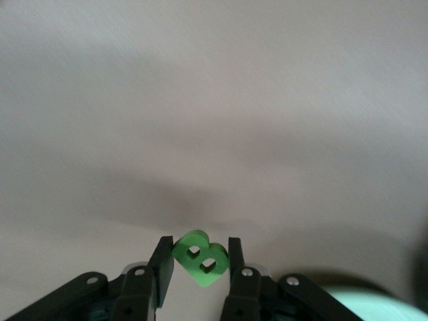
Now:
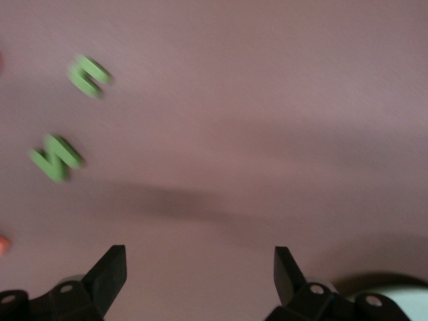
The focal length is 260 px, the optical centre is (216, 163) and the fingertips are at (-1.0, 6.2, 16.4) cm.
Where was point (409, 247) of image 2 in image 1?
[363, 241]
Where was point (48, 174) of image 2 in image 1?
out of view
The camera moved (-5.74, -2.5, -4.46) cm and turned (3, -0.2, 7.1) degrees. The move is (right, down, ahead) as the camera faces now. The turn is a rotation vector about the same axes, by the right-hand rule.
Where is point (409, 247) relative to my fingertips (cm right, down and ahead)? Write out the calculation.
Match in image 1: (363, 241)
Lens distortion: small
Corrected for the turn = (363, 241) rotated by (-3, 0.2, -7.1) degrees = (376, 237)
Parallax in x = 376 − 409 = -33 px
Pixels from centre = 376 − 216 = 160 px
Depth = (focal length × move right − pixels from centre × move ahead) / parallax = (260 × (-5.74) − 160 × (-4.46)) / (-33) = (-1492.4 − (-713.6)) / (-33) = -778.8 / (-33) = 23.6 cm
Right of the camera ≈ 17.8 cm
Down from the camera ≈ 7.7 cm
Offset = (right, down, depth) − fingertips = (17.8, 7.7, 23.6) − (-1.0, 6.2, 16.4) = (18.8, 1.5, 7.2) cm
Between the fingers? no
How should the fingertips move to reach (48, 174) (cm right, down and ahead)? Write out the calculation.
Match in image 1: out of view, so can't triangulate
Estimated depth ≈ 22.3 cm
Right of the camera = (x − centre x) × depth / focal length = (48 − 216) × 22.3 / 260 = -14.4 cm
Down from the camera = (y − centre y) × depth / focal length = (174 − 163) × 22.3 / 260 = 0.9 cm
Offset = (right, down, depth) − fingertips = (-14.4, 0.9, 22.3) − (-1.0, 6.2, 16.4) = (-13.4, -5.3, 5.9) cm
Between the fingers? no
